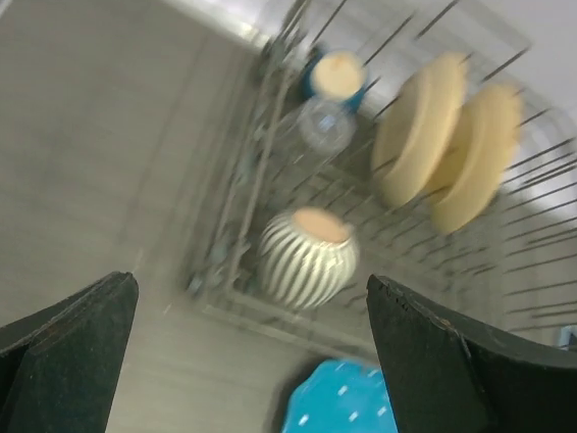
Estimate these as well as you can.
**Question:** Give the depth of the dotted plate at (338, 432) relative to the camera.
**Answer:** 47.3 centimetres

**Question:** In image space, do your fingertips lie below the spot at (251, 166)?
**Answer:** Yes

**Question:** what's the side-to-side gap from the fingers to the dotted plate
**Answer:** Right 9.8 centimetres

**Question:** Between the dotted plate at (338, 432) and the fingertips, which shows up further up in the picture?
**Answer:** The fingertips

